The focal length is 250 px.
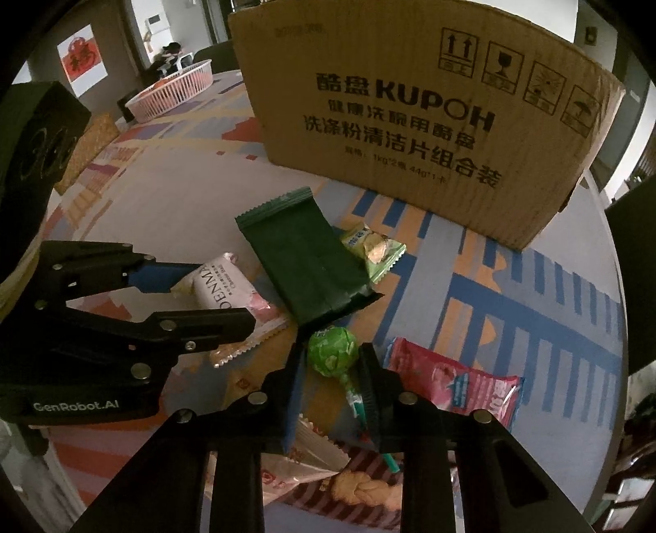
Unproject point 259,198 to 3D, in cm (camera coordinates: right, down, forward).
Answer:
(-5.9, -6.9, 19.4)

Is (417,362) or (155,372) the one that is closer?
(155,372)

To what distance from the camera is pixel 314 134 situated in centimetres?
15.9

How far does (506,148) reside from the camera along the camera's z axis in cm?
9.5

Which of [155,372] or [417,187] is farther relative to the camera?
[417,187]

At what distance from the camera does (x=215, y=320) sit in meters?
0.10

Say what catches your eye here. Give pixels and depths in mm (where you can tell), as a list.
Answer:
- dark green packet (307, 262): 140 mm
- green lollipop (333, 352): 108 mm
- cardboard box (410, 115): 112 mm
- patterned tablecloth (512, 295): 137 mm
- light green snack (375, 250): 143 mm
- pink plastic basket (172, 90)

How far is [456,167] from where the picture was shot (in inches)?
4.97

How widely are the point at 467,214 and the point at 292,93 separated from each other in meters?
0.14

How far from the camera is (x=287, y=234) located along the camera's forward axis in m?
0.15

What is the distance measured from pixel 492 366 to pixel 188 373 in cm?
18.1

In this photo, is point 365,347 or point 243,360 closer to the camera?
point 365,347

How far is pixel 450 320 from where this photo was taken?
0.442 ft

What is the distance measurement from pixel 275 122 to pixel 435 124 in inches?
4.68

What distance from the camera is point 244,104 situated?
1.042 ft

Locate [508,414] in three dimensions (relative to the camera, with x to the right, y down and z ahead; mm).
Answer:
(91, 68, 93)

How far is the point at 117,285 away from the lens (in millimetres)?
108

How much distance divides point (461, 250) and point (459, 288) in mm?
30
